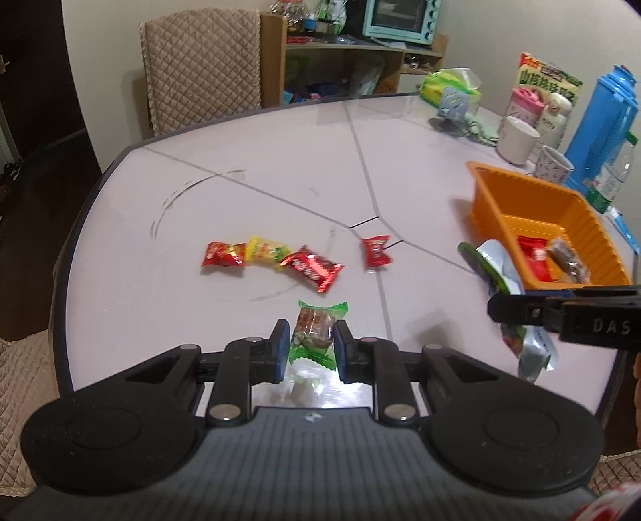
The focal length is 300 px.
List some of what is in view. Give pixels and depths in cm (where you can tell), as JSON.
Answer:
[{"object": "small stand", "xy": [452, 112], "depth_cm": 53.9}, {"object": "green-wrapped candy", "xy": [315, 330], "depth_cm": 14.6}, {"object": "table", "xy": [200, 192], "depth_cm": 37.4}, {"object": "green tissue pack", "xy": [446, 82]}, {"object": "dark red bar", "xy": [311, 267], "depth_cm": 29.1}, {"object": "wooden shelf", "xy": [344, 60], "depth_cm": 134.4}]

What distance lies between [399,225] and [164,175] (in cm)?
33.9

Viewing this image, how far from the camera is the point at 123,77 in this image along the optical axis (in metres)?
0.90

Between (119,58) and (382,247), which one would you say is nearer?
(382,247)

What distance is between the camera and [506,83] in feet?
3.26

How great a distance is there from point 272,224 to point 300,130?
24.6cm

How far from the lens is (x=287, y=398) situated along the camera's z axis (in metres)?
0.22

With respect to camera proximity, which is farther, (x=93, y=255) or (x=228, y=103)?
(x=228, y=103)

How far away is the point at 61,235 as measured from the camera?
1.20 m

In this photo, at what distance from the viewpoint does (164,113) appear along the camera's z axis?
35.71 inches

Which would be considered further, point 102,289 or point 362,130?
point 362,130

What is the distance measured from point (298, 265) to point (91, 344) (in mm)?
228

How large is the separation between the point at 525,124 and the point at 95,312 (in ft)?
2.73

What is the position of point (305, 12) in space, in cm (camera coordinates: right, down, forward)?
(-3.3, -97.8, 92.6)

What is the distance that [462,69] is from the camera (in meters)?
0.58

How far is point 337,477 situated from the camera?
0.137ft

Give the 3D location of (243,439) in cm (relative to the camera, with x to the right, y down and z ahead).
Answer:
(-1.4, 3.8, 5.1)

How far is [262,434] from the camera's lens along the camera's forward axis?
53mm
